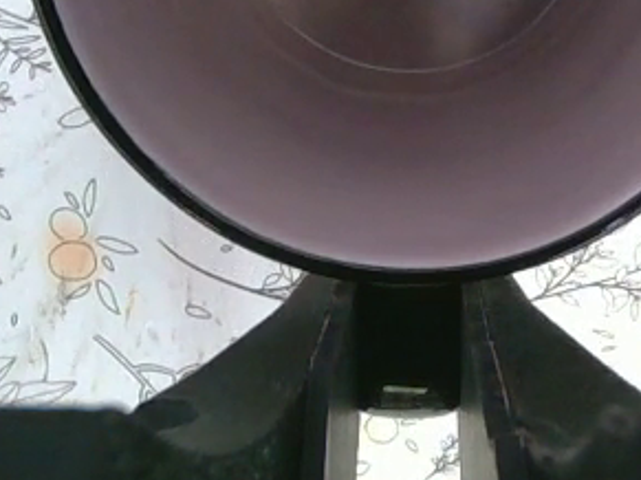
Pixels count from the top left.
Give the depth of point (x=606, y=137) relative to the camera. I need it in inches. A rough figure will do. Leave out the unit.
4

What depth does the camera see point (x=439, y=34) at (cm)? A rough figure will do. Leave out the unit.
13

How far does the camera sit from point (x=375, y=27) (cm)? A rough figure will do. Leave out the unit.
13

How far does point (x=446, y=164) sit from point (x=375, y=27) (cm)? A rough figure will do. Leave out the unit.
3

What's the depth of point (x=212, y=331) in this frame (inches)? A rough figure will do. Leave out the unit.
9

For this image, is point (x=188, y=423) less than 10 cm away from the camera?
Yes

